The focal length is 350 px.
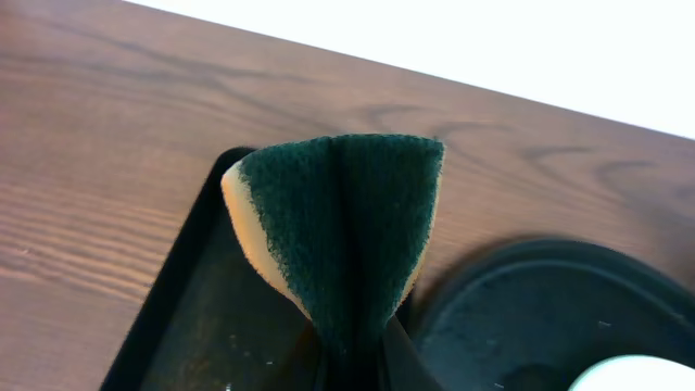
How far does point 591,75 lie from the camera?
0.426 m

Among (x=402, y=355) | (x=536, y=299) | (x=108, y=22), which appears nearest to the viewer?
(x=402, y=355)

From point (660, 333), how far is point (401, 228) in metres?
0.388

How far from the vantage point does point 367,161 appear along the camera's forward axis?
90mm

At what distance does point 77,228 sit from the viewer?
0.301 meters

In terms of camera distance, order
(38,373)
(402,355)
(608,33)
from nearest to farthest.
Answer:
(402,355), (38,373), (608,33)

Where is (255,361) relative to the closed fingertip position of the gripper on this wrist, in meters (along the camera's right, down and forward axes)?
(-0.071, 0.092, 0.172)

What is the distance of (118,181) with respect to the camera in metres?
0.328

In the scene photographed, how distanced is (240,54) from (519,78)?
1.169ft

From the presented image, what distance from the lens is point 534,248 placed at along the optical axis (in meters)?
0.344

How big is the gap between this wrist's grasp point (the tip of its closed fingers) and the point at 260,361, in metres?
0.206

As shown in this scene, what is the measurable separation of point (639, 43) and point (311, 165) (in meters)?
0.469

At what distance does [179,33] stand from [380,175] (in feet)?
1.526

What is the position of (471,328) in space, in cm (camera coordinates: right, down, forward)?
(10.5, 11.4, 30.3)

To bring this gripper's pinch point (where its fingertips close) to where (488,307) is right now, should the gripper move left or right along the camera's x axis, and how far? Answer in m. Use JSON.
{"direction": "right", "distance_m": 0.124}

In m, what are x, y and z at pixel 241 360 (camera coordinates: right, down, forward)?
(-0.082, 0.124, 0.266)

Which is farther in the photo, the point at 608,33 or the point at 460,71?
the point at 460,71

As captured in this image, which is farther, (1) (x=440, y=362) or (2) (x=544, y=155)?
(2) (x=544, y=155)

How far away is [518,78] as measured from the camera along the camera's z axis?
451 millimetres

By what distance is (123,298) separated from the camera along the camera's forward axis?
278 millimetres

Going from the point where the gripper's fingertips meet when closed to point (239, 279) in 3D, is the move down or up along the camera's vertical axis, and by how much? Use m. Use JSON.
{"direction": "down", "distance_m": 0.036}

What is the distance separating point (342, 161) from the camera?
0.090 m

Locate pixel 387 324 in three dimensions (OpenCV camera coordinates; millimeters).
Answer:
(9, 31, 84)

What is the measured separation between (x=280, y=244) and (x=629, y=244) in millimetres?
437

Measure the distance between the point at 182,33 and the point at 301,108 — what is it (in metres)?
0.191

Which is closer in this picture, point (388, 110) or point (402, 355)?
point (402, 355)

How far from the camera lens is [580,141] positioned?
0.447 metres
